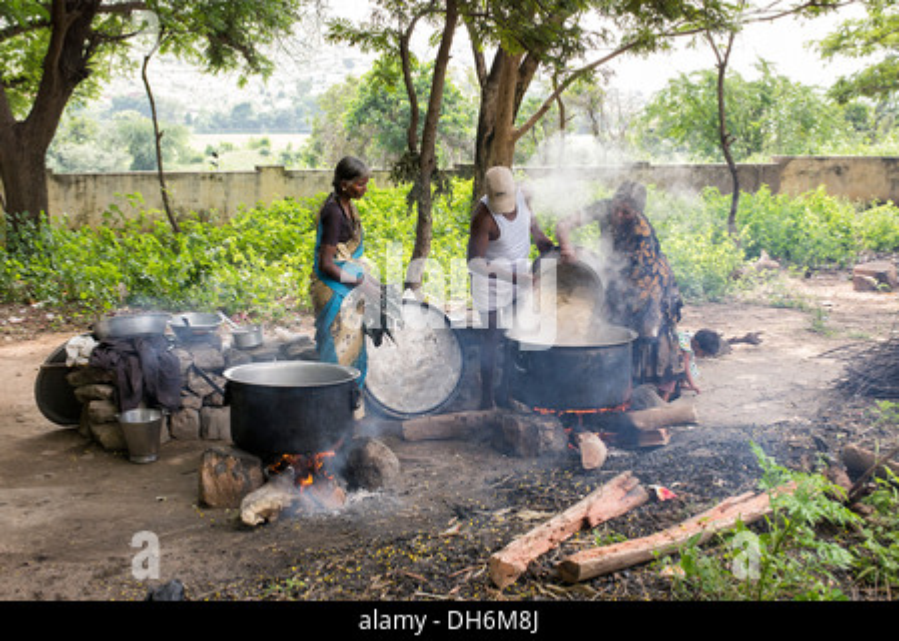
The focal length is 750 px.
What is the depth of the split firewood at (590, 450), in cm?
487.9
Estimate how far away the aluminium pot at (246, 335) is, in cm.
613.7
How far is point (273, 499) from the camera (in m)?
4.156
